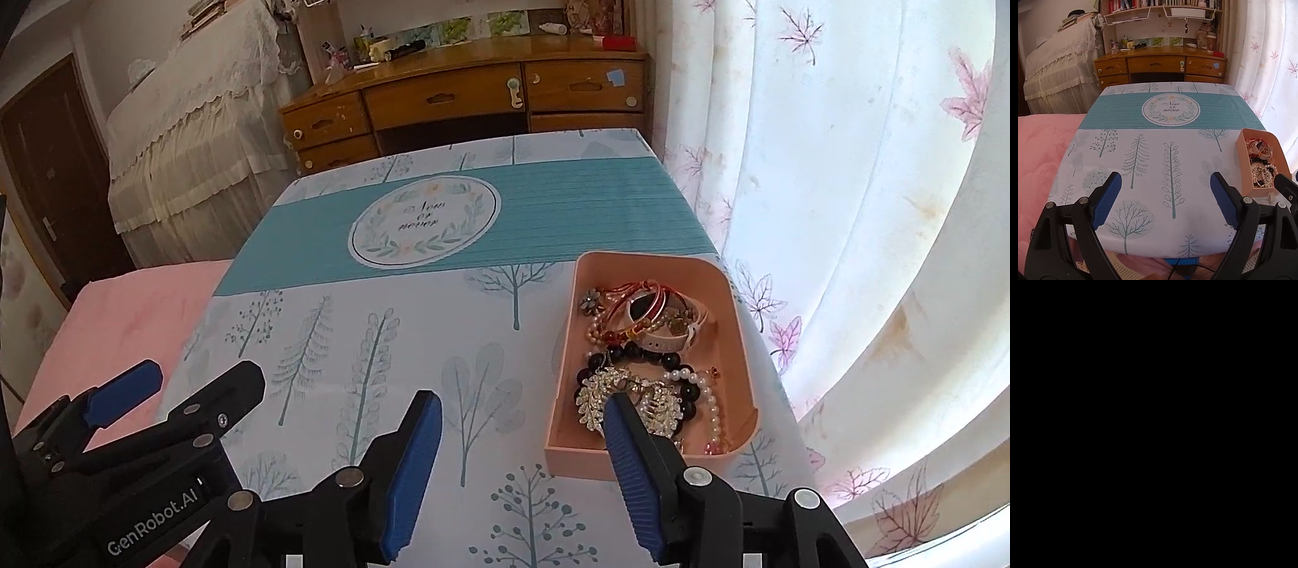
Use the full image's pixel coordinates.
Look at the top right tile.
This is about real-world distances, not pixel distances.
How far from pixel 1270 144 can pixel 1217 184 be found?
1.147 ft

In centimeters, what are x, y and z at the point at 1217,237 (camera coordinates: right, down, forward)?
(10.7, 18.5, 18.0)

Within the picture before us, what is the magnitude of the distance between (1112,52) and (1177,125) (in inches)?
47.15

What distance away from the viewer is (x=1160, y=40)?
1251 mm

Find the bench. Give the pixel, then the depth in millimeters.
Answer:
(1148, 151), 338 millimeters

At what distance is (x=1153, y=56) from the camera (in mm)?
943

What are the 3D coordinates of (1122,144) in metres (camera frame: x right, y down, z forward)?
(-0.098, 0.012, 0.359)

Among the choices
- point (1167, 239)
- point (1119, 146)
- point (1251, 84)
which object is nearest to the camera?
point (1167, 239)

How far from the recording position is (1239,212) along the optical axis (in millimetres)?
60

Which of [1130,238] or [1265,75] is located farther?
[1265,75]

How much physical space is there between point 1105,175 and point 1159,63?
100.8 cm

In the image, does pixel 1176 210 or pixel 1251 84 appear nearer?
pixel 1176 210

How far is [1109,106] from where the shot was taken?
49.7cm

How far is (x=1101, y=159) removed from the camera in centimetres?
32.7

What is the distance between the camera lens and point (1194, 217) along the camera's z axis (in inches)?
8.56

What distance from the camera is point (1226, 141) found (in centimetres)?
34.0

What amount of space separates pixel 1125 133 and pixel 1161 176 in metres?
0.18

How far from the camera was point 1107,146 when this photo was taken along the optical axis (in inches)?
14.04
